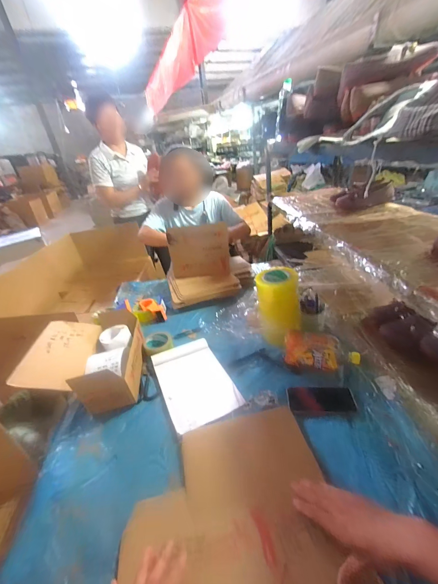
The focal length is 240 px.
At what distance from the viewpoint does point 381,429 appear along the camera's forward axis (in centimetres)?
57.9

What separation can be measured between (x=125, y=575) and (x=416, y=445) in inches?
24.31

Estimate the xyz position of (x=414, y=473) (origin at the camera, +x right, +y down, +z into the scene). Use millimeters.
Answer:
(395, 367, 494)

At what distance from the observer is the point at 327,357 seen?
71.4 centimetres

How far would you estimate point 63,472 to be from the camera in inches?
21.30

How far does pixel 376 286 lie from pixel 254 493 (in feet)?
1.806

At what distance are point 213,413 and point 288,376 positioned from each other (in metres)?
0.244

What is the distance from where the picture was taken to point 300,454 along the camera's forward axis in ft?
1.725

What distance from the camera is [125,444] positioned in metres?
0.586

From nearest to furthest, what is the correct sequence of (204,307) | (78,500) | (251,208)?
(78,500) < (204,307) < (251,208)

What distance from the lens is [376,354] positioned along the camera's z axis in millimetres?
761

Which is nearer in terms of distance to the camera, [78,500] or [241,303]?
[78,500]

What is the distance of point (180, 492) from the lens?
0.490 metres

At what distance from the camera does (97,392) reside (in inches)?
24.47

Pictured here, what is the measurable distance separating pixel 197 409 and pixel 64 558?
34.5 centimetres

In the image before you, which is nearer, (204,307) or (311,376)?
(311,376)

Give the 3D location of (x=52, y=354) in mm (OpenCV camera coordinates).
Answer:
(-465, 174, 684)

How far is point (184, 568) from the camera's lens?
39.4cm

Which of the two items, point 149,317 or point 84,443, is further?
point 149,317

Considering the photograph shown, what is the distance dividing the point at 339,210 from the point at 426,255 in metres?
0.490

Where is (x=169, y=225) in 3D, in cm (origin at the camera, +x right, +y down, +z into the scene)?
(-28.3, -37.8, 138.8)

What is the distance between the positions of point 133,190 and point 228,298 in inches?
47.47

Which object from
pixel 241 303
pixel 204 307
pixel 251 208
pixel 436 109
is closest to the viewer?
pixel 436 109
